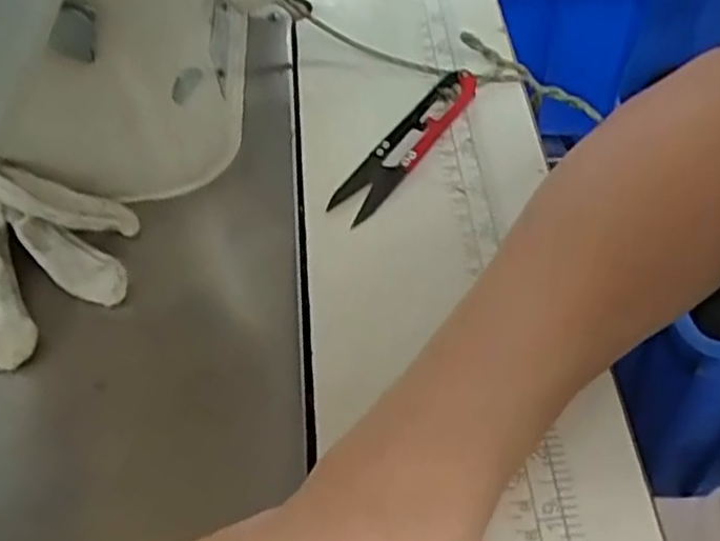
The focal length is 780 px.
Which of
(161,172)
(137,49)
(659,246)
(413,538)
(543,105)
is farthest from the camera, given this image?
(543,105)

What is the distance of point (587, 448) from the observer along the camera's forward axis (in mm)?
276

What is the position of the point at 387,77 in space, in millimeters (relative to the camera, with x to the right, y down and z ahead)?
(15, -104, 419)

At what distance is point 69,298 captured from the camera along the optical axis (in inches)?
13.21

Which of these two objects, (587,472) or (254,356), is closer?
(587,472)

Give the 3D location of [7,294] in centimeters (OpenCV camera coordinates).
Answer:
(-14.4, 1.0, 32.7)

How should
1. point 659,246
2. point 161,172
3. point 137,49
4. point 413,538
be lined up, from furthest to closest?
point 161,172 → point 137,49 → point 659,246 → point 413,538

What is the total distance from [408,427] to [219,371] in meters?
0.272

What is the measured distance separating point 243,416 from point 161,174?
176mm

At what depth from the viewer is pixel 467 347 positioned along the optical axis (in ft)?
0.743

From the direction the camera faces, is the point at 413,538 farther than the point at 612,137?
No

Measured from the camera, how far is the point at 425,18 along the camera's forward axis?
447 millimetres

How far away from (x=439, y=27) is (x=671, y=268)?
23.8cm

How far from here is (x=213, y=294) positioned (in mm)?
444

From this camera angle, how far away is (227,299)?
0.445 m

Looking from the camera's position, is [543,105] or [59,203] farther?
[543,105]

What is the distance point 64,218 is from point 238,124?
0.342ft

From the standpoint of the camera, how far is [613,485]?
26.8cm

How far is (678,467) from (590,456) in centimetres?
70.9

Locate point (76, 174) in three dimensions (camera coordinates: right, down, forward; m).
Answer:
(-0.127, -0.043, 0.357)

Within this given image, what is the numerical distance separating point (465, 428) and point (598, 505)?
86 mm

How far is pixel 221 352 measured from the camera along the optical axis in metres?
0.461

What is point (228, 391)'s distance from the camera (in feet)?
1.544
